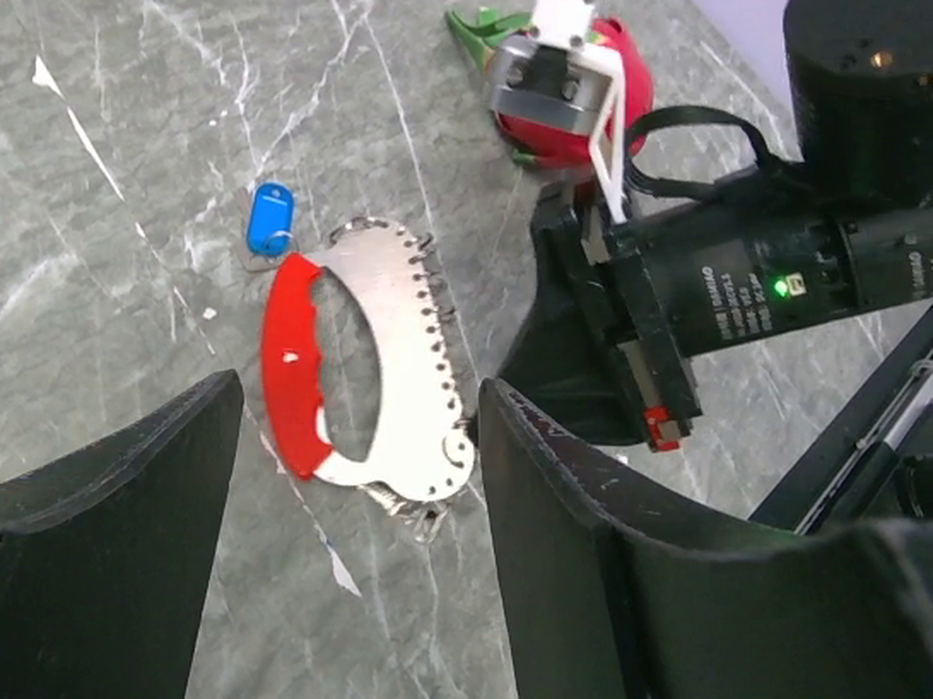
From the look of it, the tiny blue-headed key located at (274,202) is 0.367 m from the camera.
The physical width of the tiny blue-headed key located at (274,202) comes out to 0.025 m.
